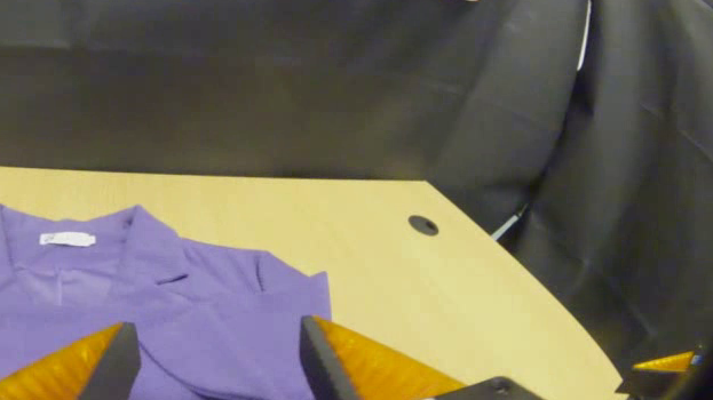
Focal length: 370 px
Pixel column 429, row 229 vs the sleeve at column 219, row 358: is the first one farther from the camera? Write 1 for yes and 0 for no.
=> 1
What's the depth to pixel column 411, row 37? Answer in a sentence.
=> Its depth is about 526mm.
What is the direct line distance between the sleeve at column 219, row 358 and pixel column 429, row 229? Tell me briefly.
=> Just about 434mm.
